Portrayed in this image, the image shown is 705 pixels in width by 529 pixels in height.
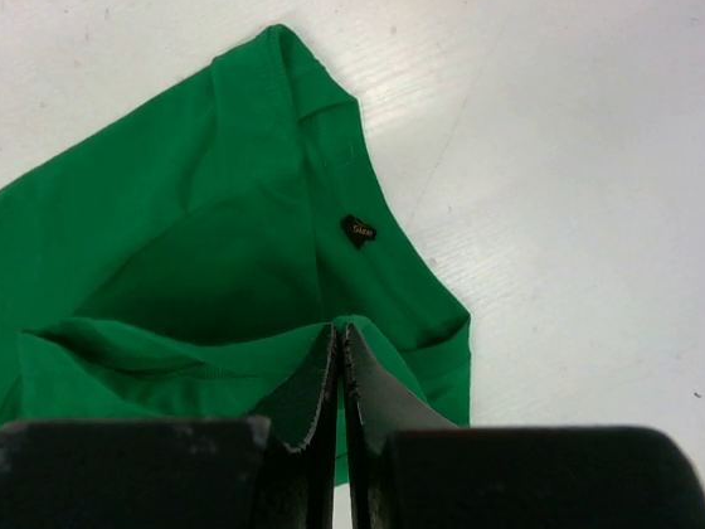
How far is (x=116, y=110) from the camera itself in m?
0.25

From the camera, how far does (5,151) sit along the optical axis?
244mm

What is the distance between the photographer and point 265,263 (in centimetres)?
26.7

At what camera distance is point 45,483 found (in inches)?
1.23

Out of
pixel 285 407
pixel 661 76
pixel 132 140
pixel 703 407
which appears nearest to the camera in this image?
pixel 285 407

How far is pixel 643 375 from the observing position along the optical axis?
310 mm

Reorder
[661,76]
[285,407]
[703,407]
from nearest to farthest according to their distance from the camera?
[285,407]
[661,76]
[703,407]

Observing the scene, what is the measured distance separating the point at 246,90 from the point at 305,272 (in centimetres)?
9.8

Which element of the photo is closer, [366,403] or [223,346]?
[366,403]

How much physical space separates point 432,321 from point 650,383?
15.0 centimetres

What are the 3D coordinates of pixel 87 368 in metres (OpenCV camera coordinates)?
(-0.139, 0.055, 0.256)

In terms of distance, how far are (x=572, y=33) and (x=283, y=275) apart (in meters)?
0.20

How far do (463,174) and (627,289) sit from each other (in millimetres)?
125

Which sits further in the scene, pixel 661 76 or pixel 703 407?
pixel 703 407

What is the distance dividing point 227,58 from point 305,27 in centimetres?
4.3

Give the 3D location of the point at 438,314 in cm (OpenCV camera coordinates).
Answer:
(4.9, 2.8, 28.4)

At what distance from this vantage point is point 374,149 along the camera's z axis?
265 mm

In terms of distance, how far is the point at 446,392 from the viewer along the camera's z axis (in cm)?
29.2

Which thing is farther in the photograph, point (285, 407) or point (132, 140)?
point (132, 140)

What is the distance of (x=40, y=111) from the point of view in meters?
0.24

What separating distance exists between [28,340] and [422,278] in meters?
0.21

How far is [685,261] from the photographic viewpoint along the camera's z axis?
29.8 cm

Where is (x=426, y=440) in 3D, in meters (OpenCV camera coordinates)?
(0.005, 0.012, 0.033)
